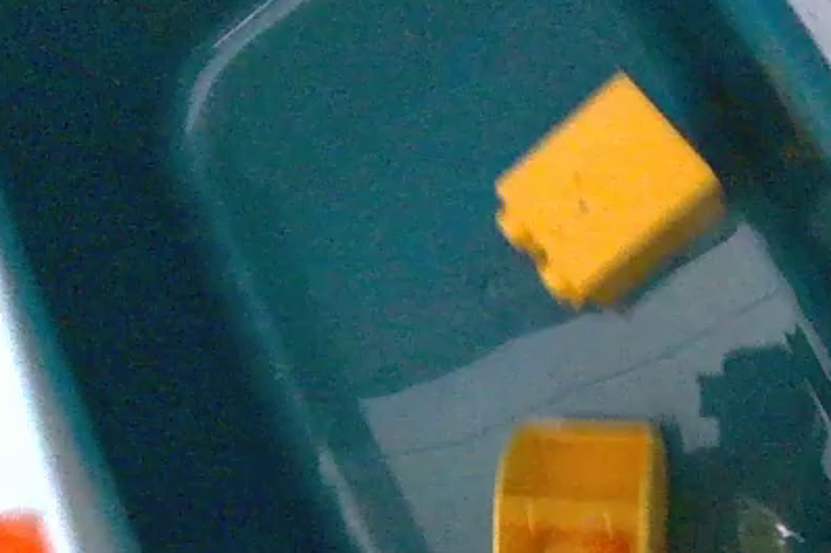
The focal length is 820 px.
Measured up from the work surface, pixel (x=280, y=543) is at 25mm.
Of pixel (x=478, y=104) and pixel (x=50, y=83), pixel (x=478, y=104) is lower.
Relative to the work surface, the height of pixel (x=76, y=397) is 64mm.
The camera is 207mm above the work surface.
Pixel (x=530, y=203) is 33mm above the work surface.
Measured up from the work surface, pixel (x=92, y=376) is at 59mm.
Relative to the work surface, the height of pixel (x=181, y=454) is 44mm.
